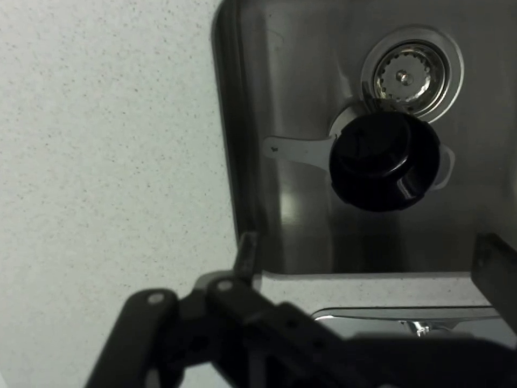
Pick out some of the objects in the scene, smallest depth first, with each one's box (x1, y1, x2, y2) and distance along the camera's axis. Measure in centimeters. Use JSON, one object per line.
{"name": "metal sink strainer", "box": [361, 27, 464, 123], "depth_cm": 46.2}
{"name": "black bowl", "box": [330, 112, 440, 212], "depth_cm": 48.6}

